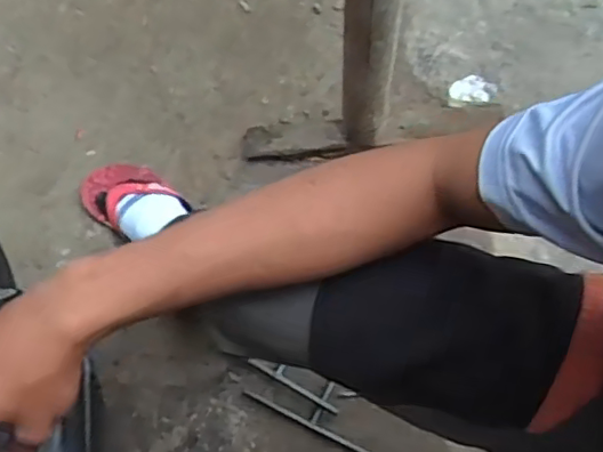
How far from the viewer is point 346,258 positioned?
43.6 cm

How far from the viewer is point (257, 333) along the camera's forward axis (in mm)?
474

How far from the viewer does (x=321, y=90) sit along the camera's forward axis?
3.516ft

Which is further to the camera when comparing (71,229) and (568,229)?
(71,229)

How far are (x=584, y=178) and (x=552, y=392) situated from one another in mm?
190

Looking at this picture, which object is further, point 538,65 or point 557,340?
point 538,65

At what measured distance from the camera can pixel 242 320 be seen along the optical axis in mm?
468

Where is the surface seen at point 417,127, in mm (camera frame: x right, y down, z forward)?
(171, -146, 994)

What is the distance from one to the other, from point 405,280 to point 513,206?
0.104 meters

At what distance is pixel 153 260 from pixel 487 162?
20.4cm

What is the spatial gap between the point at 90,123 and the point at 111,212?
0.190 meters

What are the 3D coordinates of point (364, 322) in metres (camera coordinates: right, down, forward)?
(0.043, 0.065, 0.458)

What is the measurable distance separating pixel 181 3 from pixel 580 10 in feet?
2.200

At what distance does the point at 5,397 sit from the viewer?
376mm

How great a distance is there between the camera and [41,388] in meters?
0.380

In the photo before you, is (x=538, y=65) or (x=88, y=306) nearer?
(x=88, y=306)

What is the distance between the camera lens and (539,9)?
43.27 inches

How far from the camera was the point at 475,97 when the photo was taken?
3.442ft

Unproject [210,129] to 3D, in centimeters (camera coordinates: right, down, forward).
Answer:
(-14.1, -15.0, 105.6)

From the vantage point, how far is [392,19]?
736 millimetres

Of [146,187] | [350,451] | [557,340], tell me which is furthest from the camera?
[146,187]

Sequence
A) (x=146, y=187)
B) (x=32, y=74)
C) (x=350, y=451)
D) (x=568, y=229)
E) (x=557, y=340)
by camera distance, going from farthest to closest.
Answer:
(x=32, y=74)
(x=146, y=187)
(x=350, y=451)
(x=557, y=340)
(x=568, y=229)

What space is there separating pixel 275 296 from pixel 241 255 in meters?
0.059
